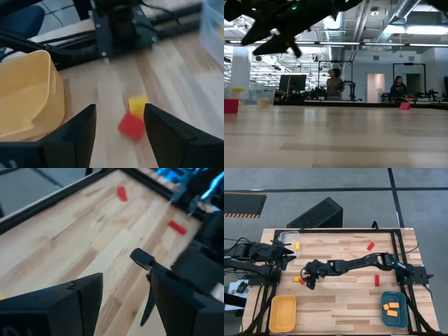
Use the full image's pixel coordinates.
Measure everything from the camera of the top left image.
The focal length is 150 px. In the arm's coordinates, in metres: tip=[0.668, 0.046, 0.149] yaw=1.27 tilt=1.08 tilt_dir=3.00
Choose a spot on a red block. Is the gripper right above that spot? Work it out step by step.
Red block: pixel (131, 126)
Spot straight below the gripper: (142, 158)
Error right in the picture: about -0.006 m
Error up in the picture: about 0.037 m
Picture right, in the arm's axes = (cos(yaw), sin(yaw)) = (cos(1.27), sin(1.27)) = (0.296, 0.955)
Picture up, in the arm's axes = (-sin(yaw), cos(yaw)) = (-0.955, 0.296)
Move = error right * picture right + error up * picture up = -0.006 * (0.296, 0.955) + 0.037 * (-0.955, 0.296) = (-0.037, 0.005) m
New position = tip + move = (0.668, 0.046) + (-0.037, 0.005) = (0.631, 0.051) m
Length of the move = sqrt((-0.037)^2 + 0.005^2) = 0.037 m
Lined up (within 0.02 m)? 0.037 >= 0.02, so no
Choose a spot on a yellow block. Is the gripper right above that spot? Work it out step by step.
Yellow block: pixel (138, 104)
Spot straight below the gripper: (142, 158)
Error right in the picture: about 0.008 m (measured in the arm's xy plane; from this camera angle, the point appears left of the landing spot)
Error up in the picture: about 0.073 m
Picture right, in the arm's axes = (cos(yaw), sin(yaw)) = (cos(1.27), sin(1.27)) = (0.296, 0.955)
Picture up, in the arm's axes = (-sin(yaw), cos(yaw)) = (-0.955, 0.296)
Move = error right * picture right + error up * picture up = 0.008 * (0.296, 0.955) + 0.073 * (-0.955, 0.296) = (-0.067, 0.029) m
New position = tip + move = (0.668, 0.046) + (-0.067, 0.029) = (0.601, 0.075) m
Length of the move = sqrt((-0.067)^2 + 0.029^2) = 0.073 m
Lined up (within 0.02 m)? 0.073 >= 0.02, so no
